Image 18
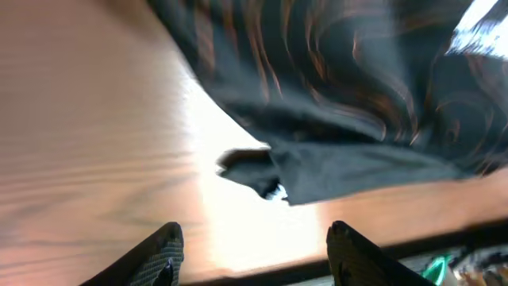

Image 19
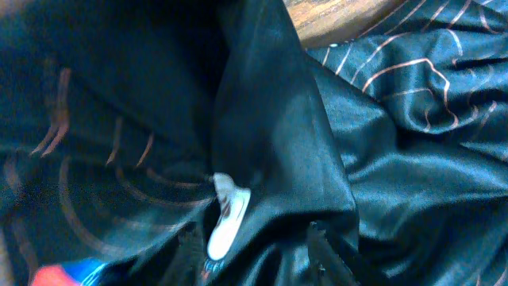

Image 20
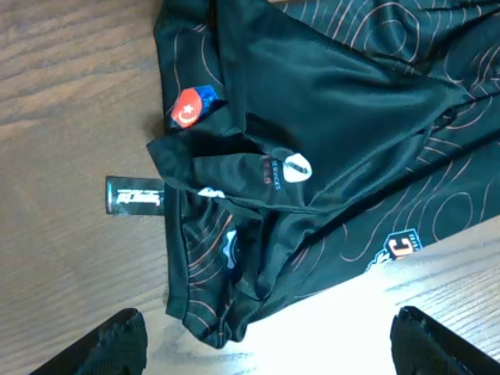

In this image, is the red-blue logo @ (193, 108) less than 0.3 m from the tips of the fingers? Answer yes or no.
Yes
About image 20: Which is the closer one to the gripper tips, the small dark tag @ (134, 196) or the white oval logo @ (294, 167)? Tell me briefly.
The white oval logo, it's closer.
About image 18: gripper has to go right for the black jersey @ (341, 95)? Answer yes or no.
Yes
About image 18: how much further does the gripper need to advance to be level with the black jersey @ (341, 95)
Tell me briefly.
Around 0.084 m to go.
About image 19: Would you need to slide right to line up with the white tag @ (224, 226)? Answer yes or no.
No
